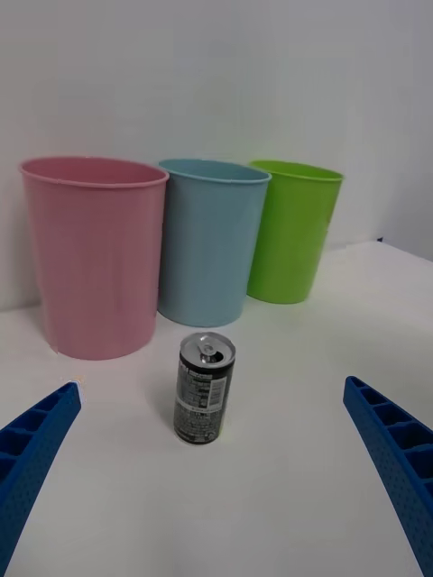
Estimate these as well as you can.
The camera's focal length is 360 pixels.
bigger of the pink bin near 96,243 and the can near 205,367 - The pink bin.
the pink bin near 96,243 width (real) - 146 mm.
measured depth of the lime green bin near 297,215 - 559 mm.
